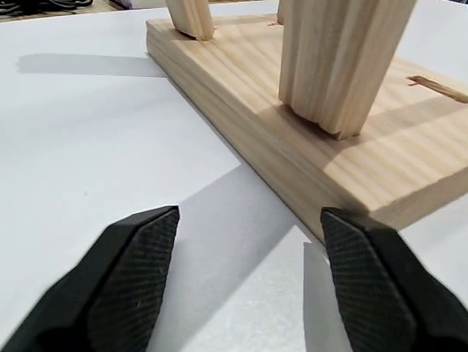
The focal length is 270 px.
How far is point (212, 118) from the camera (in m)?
0.160
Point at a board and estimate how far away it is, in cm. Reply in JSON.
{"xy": [427, 146], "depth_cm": 11.7}
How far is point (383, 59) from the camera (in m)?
0.093
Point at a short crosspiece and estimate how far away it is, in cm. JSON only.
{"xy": [343, 32], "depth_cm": 8.8}
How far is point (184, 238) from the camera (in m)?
0.102
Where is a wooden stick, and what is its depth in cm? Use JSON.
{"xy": [188, 5], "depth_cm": 17.9}
